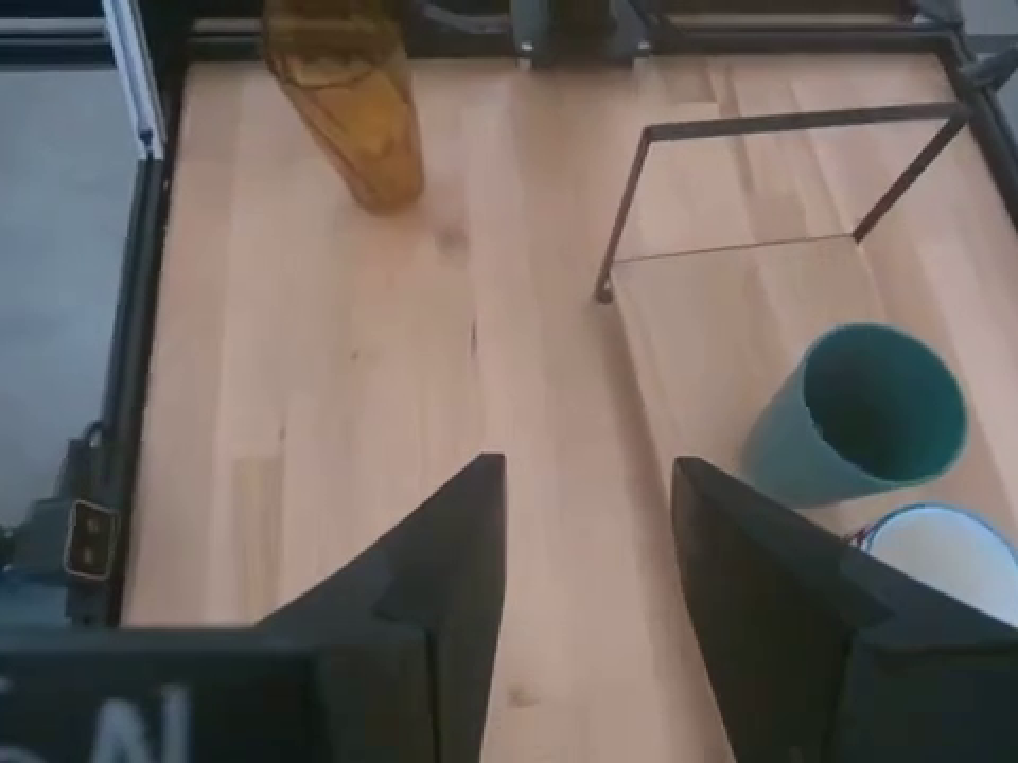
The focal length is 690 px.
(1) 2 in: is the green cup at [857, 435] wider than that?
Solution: Yep
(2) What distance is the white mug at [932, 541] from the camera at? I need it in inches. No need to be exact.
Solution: 13 in, roughly.
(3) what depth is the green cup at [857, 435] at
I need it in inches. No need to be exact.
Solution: 16 in.
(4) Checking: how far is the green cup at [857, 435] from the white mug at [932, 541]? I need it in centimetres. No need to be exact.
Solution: About 9 cm apart.
